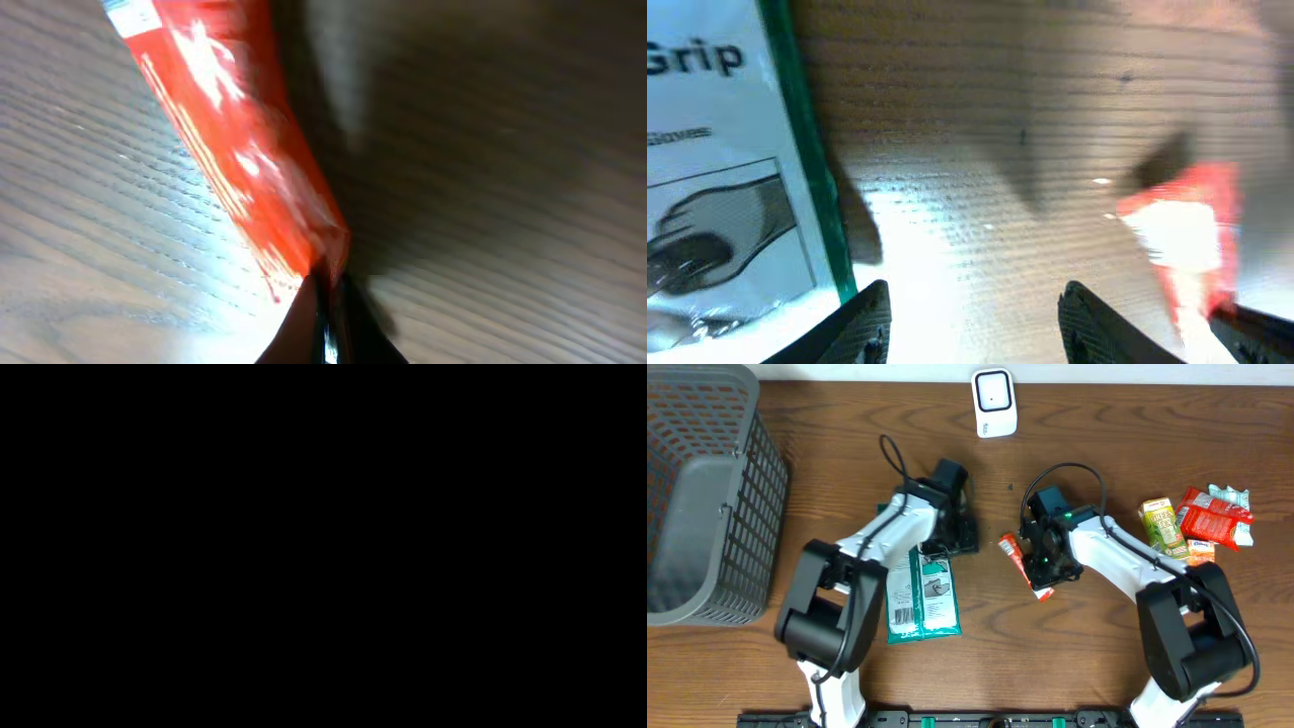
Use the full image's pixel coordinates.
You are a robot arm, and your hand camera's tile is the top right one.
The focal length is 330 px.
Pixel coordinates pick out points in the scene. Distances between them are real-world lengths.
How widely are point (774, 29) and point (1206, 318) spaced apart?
22.2cm

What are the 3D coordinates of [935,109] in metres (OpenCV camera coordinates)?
(-0.010, -0.019, 0.087)

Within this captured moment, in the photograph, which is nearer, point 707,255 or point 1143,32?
point 707,255

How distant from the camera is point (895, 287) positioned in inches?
4.25

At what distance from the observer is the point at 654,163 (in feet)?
0.203

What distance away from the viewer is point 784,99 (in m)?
0.071

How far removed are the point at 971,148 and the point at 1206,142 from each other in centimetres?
9.7

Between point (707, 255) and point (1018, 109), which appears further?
point (1018, 109)

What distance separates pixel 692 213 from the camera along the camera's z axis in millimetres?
67

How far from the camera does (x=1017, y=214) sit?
111mm

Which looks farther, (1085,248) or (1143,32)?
(1085,248)

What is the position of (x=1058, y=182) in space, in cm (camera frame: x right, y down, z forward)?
(2.9, 0.0, 11.1)

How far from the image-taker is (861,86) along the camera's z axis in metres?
0.079

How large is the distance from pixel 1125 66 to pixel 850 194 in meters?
0.090

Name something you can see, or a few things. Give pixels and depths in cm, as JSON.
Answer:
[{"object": "packet", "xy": [1188, 237], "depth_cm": 14.3}]

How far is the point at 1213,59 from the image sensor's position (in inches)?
4.34

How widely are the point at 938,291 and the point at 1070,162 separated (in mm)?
63

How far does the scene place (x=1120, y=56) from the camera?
0.322 feet
